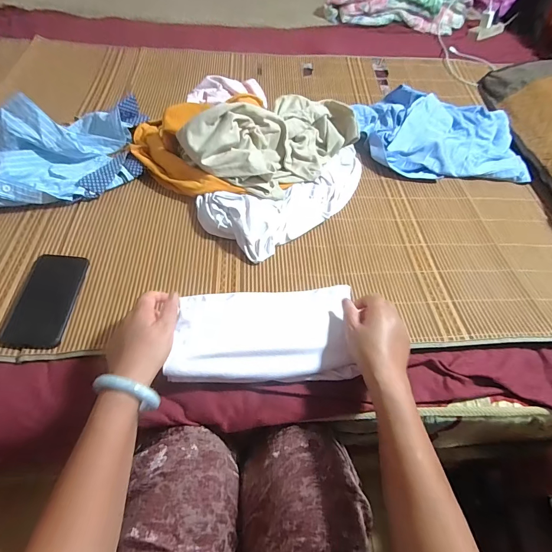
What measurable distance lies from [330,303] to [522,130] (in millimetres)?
770

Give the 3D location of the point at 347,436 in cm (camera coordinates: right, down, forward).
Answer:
(11.6, 26.1, 55.8)

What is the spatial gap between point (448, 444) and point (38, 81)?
1266mm

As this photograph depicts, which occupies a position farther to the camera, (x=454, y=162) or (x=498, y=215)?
(x=454, y=162)

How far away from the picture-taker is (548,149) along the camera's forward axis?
816mm

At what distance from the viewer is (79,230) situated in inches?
25.13

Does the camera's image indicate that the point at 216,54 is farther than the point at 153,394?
Yes

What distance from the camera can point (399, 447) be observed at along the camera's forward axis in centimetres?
38.1

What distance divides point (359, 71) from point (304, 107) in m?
0.423

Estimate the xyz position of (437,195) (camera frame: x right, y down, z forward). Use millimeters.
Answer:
(360, -179, 792)

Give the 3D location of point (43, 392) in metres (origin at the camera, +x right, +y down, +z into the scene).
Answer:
(-0.311, 0.157, 0.462)

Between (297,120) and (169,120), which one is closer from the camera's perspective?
(169,120)

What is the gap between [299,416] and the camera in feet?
1.570

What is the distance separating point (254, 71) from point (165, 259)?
0.742 meters

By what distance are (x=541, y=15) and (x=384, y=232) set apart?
1.390 metres

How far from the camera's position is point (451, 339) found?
1.774 feet

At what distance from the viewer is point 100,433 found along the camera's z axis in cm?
35.7

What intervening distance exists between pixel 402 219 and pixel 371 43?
0.851m

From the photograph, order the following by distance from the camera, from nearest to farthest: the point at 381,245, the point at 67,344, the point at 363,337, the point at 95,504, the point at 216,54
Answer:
the point at 95,504, the point at 363,337, the point at 67,344, the point at 381,245, the point at 216,54

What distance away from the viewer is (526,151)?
856mm

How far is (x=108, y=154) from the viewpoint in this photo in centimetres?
76.3

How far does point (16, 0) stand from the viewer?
1.226m

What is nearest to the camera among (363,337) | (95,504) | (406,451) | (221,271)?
(95,504)
